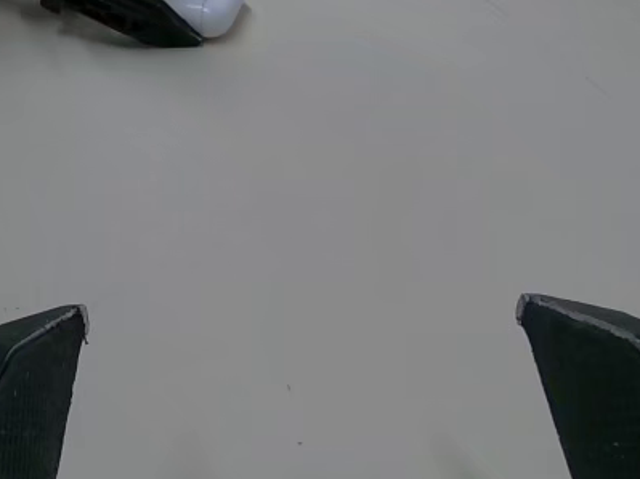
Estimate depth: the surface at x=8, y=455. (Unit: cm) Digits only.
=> 6.7
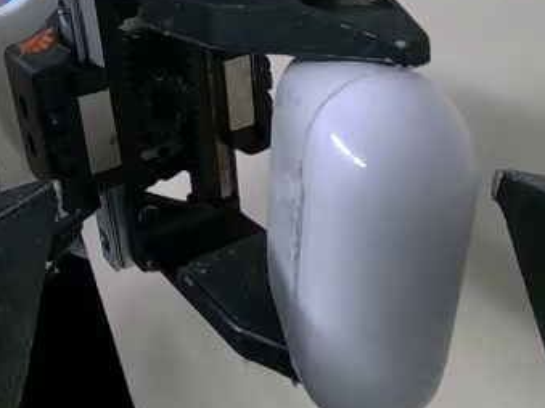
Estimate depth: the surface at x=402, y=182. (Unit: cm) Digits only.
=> 7.9
